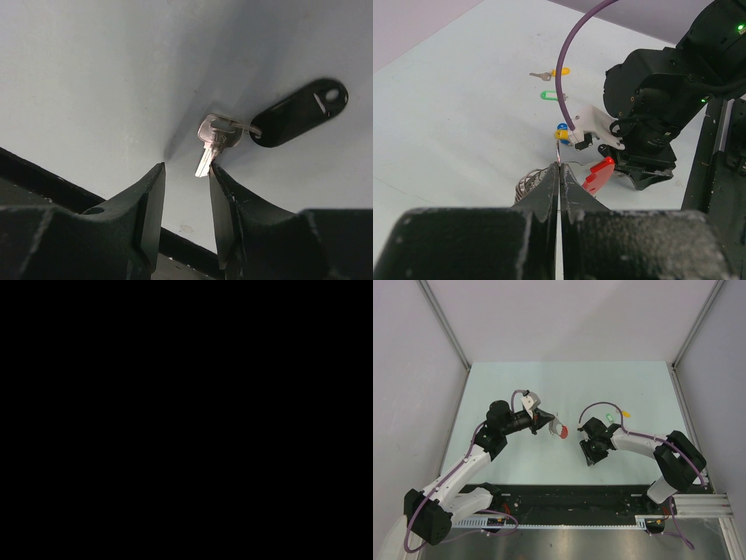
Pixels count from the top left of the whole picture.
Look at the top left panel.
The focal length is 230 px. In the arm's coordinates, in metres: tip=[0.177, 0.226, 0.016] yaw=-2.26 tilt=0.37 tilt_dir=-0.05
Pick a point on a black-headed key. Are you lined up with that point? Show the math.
Black-headed key: at (219, 137)
Going straight down, the gripper lands at: (188, 163)
Offset right in the image ≈ 0.019 m
Offset up in the image ≈ 0.025 m
Image right, in the arm's axes = (cos(yaw), sin(yaw)) = (cos(-2.26), sin(-2.26)) = (-0.636, -0.772)
Image up, in the arm's axes = (-sin(yaw), cos(yaw)) = (0.772, -0.636)
Move = offset right × image right + offset up × image up = 0.019 × (-0.636, -0.772) + 0.025 × (0.772, -0.636) = (0.007, -0.031) m
New position = tip + move = (0.177, 0.226) + (0.007, -0.031) = (0.184, 0.195) m
Length of the move = √(0.007² + (-0.031)²) = 0.032 m
Lined up (within 0.02 m)? 0.032 ≥ 0.02, so no
